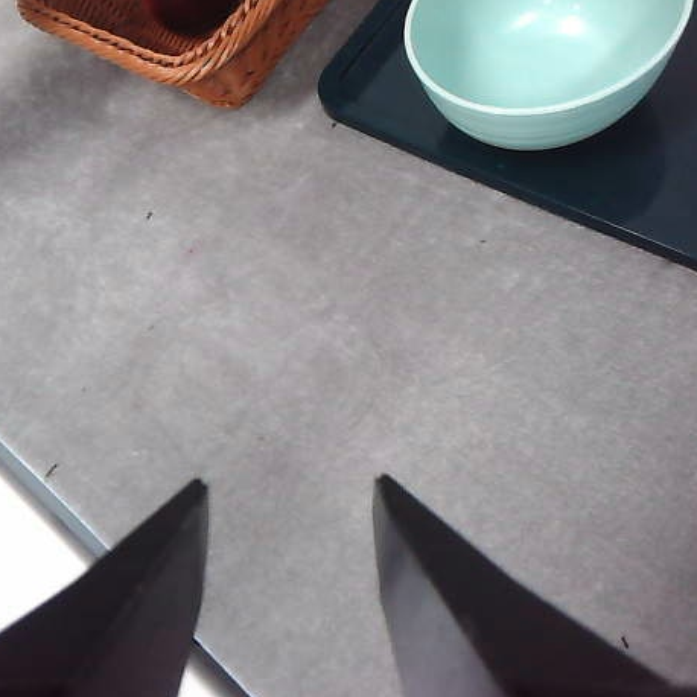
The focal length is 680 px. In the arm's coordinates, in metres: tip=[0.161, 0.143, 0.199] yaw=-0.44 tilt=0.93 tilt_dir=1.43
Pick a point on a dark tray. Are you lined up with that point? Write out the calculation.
Dark tray: pixel (665, 181)
Going straight down, the gripper lands at: (453, 620)
Error right in the image: about 0.115 m
Error up in the image: about 0.180 m
Image right, in the arm's axes = (cos(yaw), sin(yaw)) = (cos(-0.44), sin(-0.44)) = (0.905, -0.426)
Image up, in the arm's axes = (-sin(yaw), cos(yaw)) = (0.426, 0.905)
Move = error right * image right + error up * image up = 0.115 * (0.905, -0.426) + 0.180 * (0.426, 0.905) = (0.181, 0.114) m
New position = tip + move = (0.161, 0.143) + (0.181, 0.114) = (0.342, 0.257) m
Length of the move = sqrt(0.181^2 + 0.114^2) = 0.214 m
Lined up (within 0.02 m)? 0.214 >= 0.02, so no
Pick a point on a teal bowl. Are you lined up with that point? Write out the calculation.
Teal bowl: pixel (534, 60)
Going straight down, the gripper lands at: (453, 620)
Error right in the image: about 0.073 m
Error up in the image: about 0.271 m
Image right, in the arm's axes = (cos(yaw), sin(yaw)) = (cos(-0.44), sin(-0.44)) = (0.905, -0.426)
Image up, in the arm's axes = (-sin(yaw), cos(yaw)) = (0.426, 0.905)
Move = error right * image right + error up * image up = 0.073 * (0.905, -0.426) + 0.271 * (0.426, 0.905) = (0.182, 0.214) m
New position = tip + move = (0.161, 0.143) + (0.182, 0.214) = (0.343, 0.357) m
Length of the move = sqrt(0.182^2 + 0.214^2) = 0.281 m
Lined up (within 0.02 m)? 0.281 >= 0.02, so no
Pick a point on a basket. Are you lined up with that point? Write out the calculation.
Basket: pixel (222, 64)
Going straight down, the gripper lands at: (453, 620)
Error right in the image: about -0.081 m
Error up in the image: about 0.267 m
Image right, in the arm's axes = (cos(yaw), sin(yaw)) = (cos(-0.44), sin(-0.44)) = (0.905, -0.426)
Image up, in the arm's axes = (-sin(yaw), cos(yaw)) = (0.426, 0.905)
Move = error right * image right + error up * image up = -0.081 * (0.905, -0.426) + 0.267 * (0.426, 0.905) = (0.040, 0.276) m
New position = tip + move = (0.161, 0.143) + (0.040, 0.276) = (0.201, 0.419) m
Length of the move = sqrt(0.040^2 + 0.276^2) = 0.279 m
Lined up (within 0.02 m)? 0.279 >= 0.02, so no
